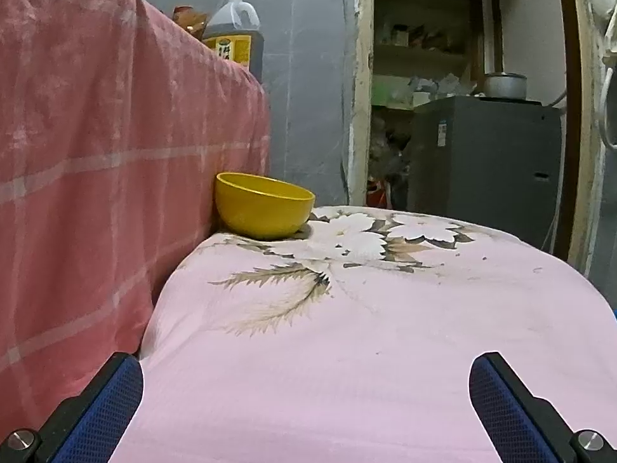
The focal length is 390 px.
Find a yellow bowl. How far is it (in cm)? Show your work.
Location: (259, 208)
Opposite edges: (215, 198), (307, 217)
Apparent size = sqrt((307 - 215)^2 + (217 - 198)^2) = 94 px
Physical size: about 12.0 cm
Distance = focal length * physical size / apparent size = 390 * 12.0 / 94 = 49.8 cm
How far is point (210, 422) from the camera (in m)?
0.17
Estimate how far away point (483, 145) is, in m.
1.23
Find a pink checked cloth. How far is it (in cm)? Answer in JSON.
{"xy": [12, 141], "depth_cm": 14.3}
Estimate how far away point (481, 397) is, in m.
0.10
